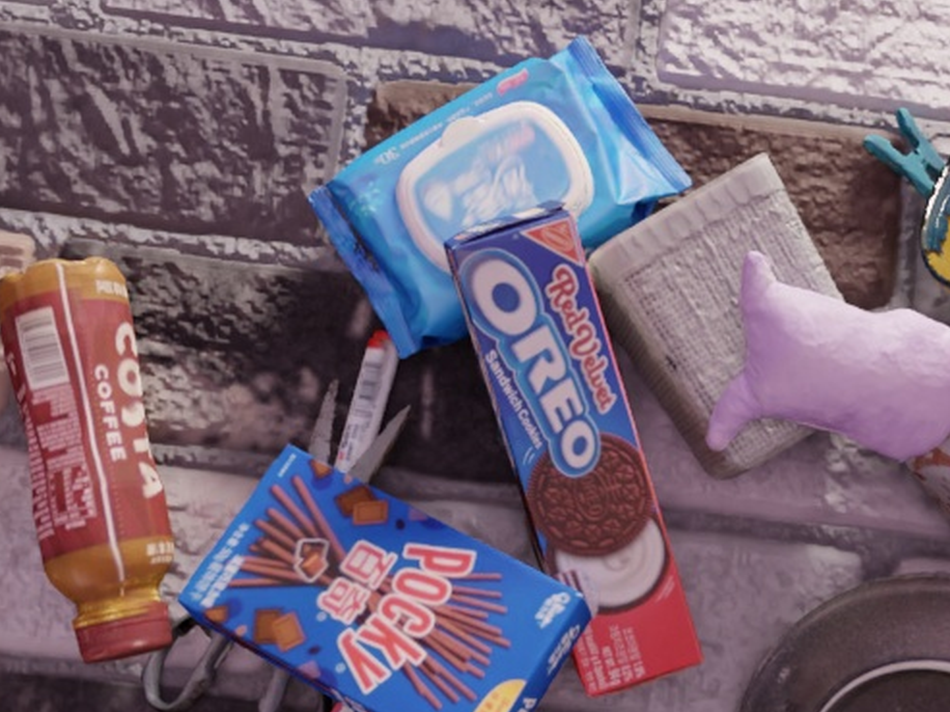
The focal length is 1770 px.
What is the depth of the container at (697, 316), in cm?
78.7
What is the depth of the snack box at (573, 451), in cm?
76.6
